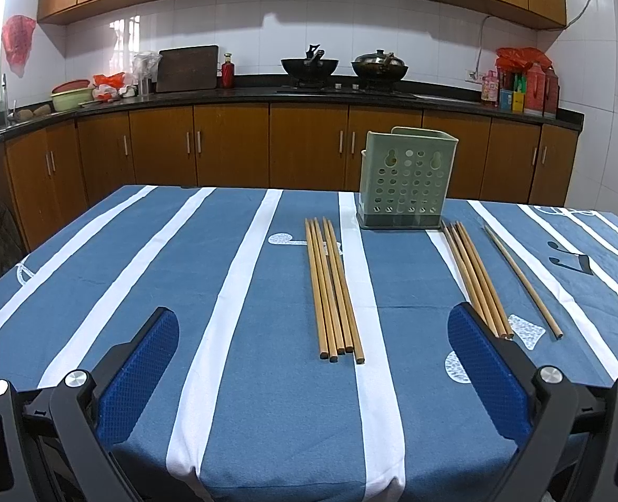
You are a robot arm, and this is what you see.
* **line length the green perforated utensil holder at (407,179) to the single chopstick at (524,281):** 22 cm
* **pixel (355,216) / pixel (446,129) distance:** 130 cm
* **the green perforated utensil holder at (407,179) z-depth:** 44 cm
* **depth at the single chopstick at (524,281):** 35 cm
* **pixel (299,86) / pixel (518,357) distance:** 183 cm
